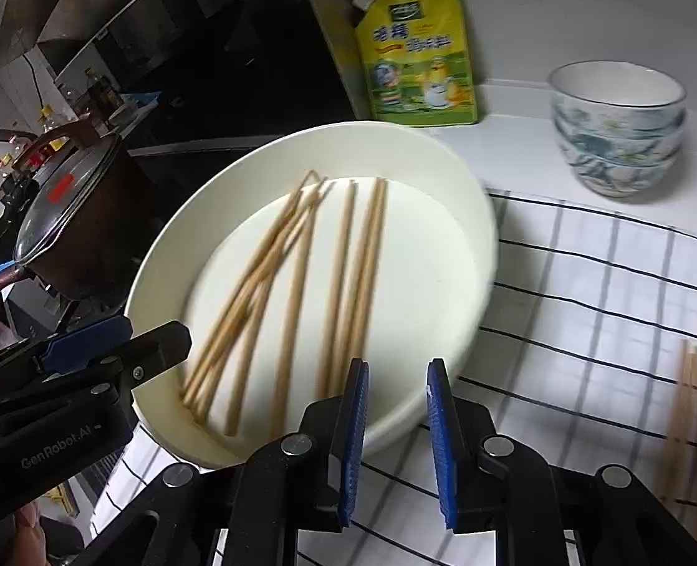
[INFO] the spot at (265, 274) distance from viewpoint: 32.2 centimetres
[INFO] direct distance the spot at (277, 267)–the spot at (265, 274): 1.3 centimetres
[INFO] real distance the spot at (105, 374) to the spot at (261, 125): 47.1 centimetres
